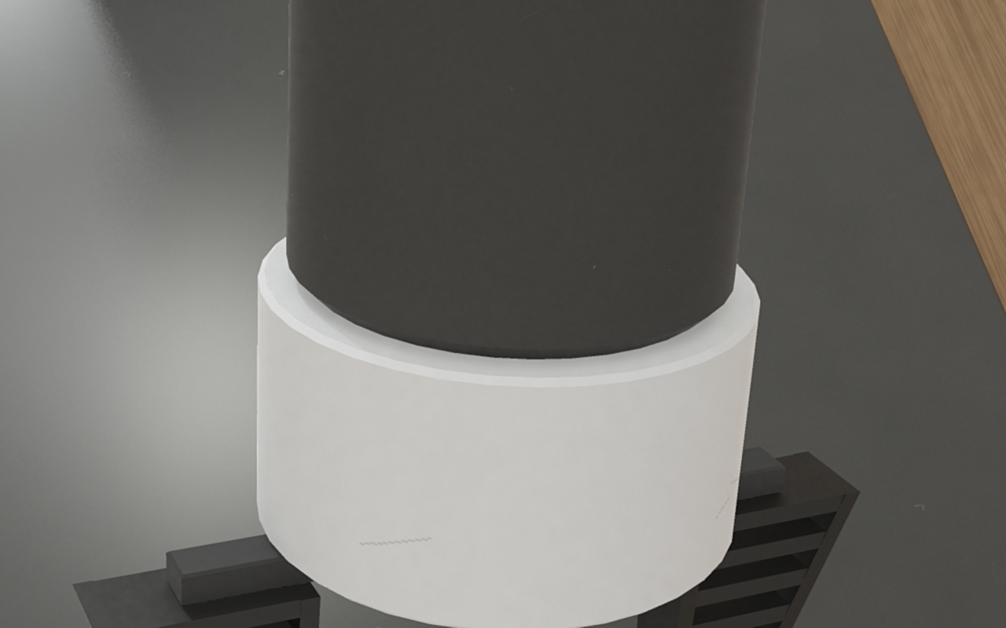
1. What's the distance from my viewpoint to the spot at (293,344)? No need to be exact.
Roughly 29 cm from the viewpoint.
2. Could you tell me how far apart the spot at (171,149) and the spot at (475,165) really are? No need to be exact.
Just about 38 cm.
3. quick check: the spot at (171,149) or the spot at (639,620) closer to cam?
The spot at (639,620) is closer to the camera.
4. Distance of the spot at (475,165) from the lens? No need to be exact.
Somewhere near 27 cm.
5. I wonder if the spot at (535,403) is further away from the camera than the spot at (216,529).
no
6. Guess how far the spot at (32,360) is from the lens. No need to be exact.
Roughly 58 cm from the viewpoint.
7. What is the distance between the spot at (639,620) and the spot at (293,344), measured point to point? No need to be exact.
Just about 11 cm.
8. What's the 3D distance the spot at (32,360) to the spot at (216,529)? No need to be exact.
Approximately 9 cm.
